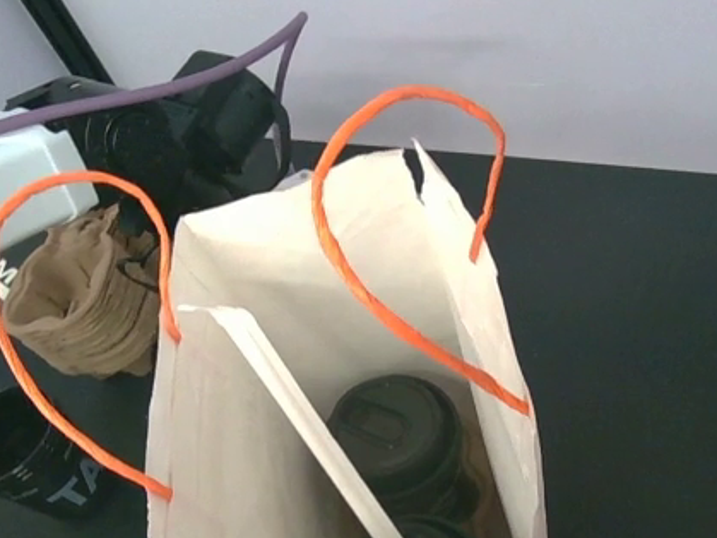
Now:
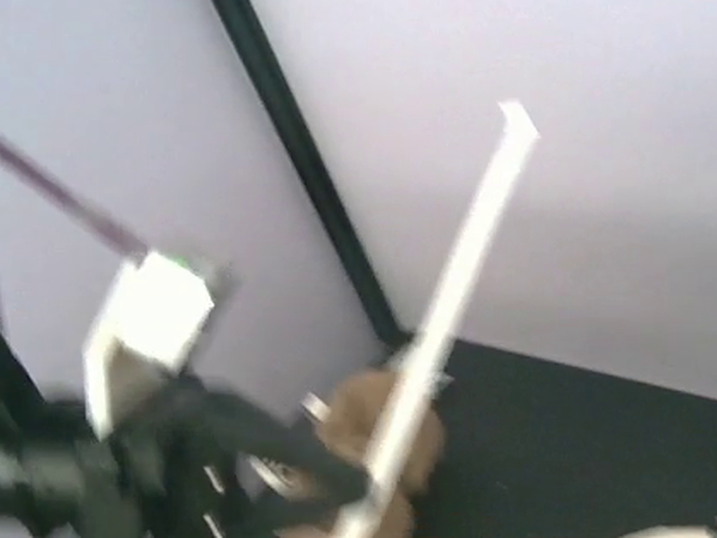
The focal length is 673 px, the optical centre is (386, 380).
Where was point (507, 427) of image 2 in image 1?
hidden
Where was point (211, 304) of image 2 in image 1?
out of view
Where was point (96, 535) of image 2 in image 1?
moved
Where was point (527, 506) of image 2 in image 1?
hidden
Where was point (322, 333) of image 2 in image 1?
hidden
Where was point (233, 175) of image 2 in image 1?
out of view
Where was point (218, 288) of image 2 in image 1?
out of view
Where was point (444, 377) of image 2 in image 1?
hidden
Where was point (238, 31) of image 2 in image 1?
out of view
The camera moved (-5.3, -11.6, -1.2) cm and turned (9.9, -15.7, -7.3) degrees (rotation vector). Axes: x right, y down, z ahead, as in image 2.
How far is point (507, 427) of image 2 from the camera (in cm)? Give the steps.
Match in image 1: hidden, so can't triangulate
Depth ≈ 77.3 cm
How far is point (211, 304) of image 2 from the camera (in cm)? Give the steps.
Match in image 1: out of view, so can't triangulate
Depth ≈ 25.0 cm
